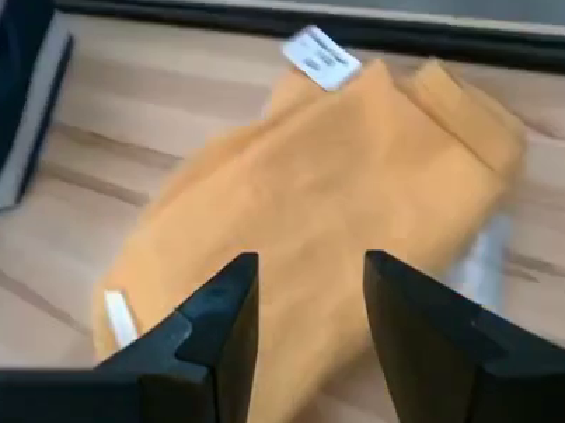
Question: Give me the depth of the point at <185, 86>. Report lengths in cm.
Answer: 44.4cm.

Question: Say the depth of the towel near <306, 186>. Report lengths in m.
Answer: 0.292m.

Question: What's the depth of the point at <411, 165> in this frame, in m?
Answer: 0.278m.

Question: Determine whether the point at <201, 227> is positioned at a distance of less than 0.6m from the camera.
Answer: Yes.

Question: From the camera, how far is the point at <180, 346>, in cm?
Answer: 6.2cm.

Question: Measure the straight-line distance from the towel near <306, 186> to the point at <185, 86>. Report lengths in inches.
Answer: 8.6in.

